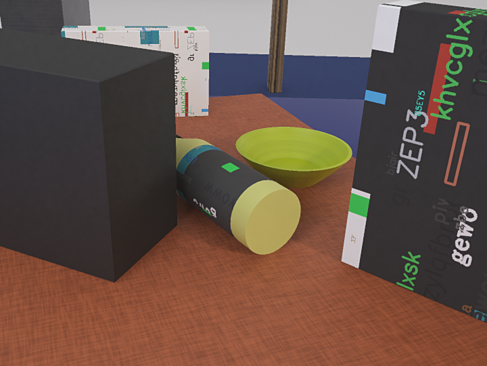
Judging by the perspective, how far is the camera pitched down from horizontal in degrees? 26°
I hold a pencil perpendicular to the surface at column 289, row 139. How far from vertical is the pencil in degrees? 48°
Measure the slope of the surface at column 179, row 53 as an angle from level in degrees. 90°
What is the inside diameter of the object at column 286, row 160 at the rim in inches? 3in
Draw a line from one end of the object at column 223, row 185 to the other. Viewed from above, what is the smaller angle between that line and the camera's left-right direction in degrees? 53°
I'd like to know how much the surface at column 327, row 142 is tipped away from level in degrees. 50°
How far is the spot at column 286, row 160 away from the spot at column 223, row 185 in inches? 5in
